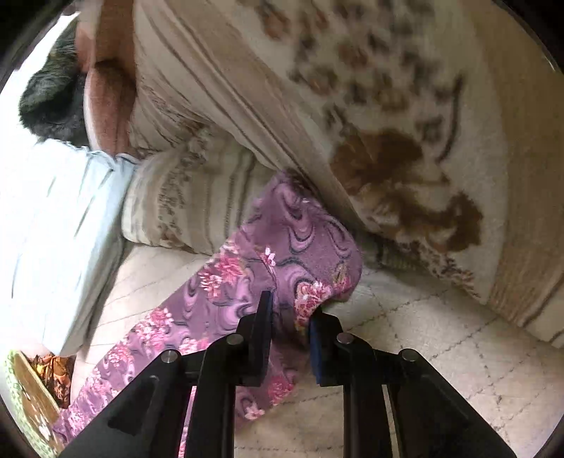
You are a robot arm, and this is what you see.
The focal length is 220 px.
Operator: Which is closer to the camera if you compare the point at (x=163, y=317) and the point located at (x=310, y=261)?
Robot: The point located at (x=310, y=261)
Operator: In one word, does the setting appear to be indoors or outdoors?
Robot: Indoors
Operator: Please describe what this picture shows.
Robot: A black two-fingered gripper is positioned at a piece of purple fabric with pink flowers, which lies on a cream quilted surface beside patterned cushions.
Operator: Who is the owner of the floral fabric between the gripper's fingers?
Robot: The photo does not show who owns it, so I cannot tell.
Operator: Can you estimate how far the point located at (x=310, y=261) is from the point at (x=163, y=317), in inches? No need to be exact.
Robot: 6 in
